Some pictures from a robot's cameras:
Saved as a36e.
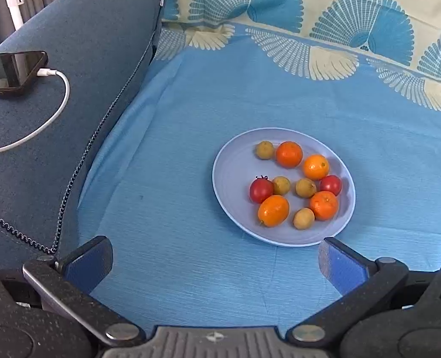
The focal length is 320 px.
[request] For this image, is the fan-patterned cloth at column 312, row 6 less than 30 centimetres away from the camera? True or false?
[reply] false
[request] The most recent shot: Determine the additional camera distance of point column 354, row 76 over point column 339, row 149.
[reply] 12.6 centimetres
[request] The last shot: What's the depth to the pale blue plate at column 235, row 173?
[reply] 42.9 centimetres
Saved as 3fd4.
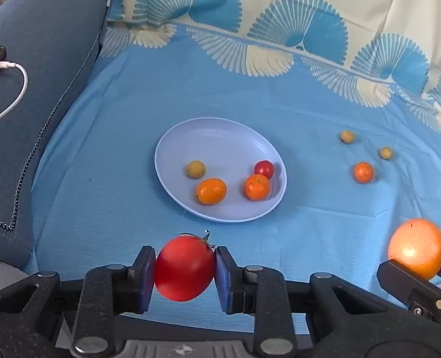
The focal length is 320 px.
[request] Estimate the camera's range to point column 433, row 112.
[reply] 75.8 centimetres
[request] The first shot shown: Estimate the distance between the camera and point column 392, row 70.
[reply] 64.0 centimetres
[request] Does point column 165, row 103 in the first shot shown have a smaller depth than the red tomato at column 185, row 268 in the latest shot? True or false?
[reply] false
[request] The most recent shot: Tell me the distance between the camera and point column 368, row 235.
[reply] 45.7 centimetres
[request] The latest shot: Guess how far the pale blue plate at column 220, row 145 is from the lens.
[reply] 50.0 centimetres
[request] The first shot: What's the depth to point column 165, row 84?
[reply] 53.3 centimetres
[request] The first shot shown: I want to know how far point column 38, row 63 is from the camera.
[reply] 29.6 centimetres
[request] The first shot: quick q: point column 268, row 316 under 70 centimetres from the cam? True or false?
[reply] true
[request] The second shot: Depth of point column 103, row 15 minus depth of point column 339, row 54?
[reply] -15.5 centimetres
